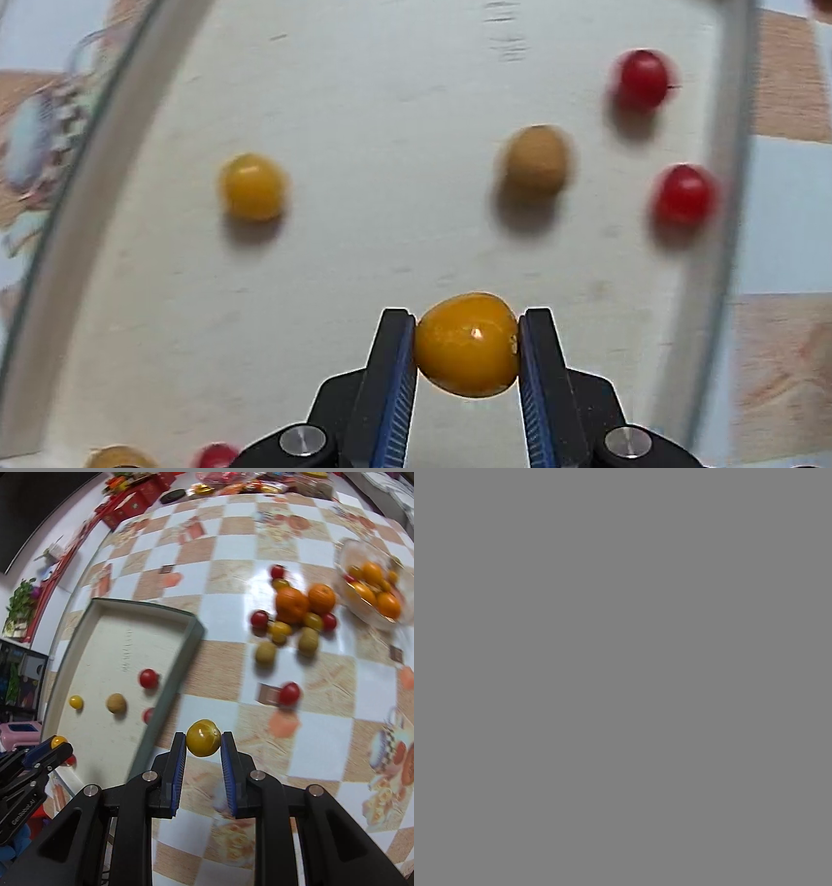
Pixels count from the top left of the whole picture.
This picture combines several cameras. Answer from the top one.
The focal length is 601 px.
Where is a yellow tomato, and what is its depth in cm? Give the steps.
Position in the image: (468, 357)
Endpoints: (466, 293), (466, 398)
Apparent span = 398 − 293 = 105 px
Real span ≈ 2.1 cm
Distance from the camera = focal length × real span ÷ apparent span = 601 × 2.1 ÷ 105 = 12.0 cm
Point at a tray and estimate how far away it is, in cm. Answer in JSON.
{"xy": [740, 113], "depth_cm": 19.8}
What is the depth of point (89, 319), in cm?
17.7
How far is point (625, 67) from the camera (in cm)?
20.9
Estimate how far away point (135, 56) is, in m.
0.178
